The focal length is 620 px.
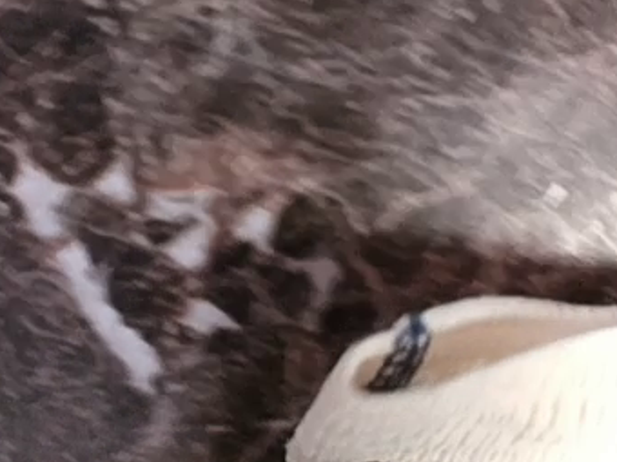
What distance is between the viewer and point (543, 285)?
3.52 inches

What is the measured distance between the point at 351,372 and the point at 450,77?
0.045m

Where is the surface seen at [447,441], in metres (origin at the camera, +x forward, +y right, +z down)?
(0.093, 0.022, 0.033)

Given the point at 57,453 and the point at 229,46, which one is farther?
the point at 57,453

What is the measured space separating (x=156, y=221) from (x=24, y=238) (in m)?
0.021

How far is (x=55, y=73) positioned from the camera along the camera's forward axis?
0.253 feet

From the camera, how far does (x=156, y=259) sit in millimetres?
86

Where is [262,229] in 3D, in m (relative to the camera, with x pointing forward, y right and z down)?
(0.085, -0.006, 0.000)

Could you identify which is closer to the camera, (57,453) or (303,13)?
(303,13)

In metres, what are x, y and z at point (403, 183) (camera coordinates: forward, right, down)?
(0.083, 0.013, -0.006)

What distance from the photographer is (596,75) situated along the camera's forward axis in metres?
0.079

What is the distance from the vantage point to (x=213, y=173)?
82mm

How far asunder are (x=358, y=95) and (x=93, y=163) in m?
0.037

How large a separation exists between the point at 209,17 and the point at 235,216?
27mm

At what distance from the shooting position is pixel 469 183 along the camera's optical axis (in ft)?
0.275

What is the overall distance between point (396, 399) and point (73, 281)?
0.051 meters

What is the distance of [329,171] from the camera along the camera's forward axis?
83mm

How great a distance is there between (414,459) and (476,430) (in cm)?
1.1

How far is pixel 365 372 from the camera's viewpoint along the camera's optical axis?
0.298 ft

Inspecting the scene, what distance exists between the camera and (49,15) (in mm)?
74
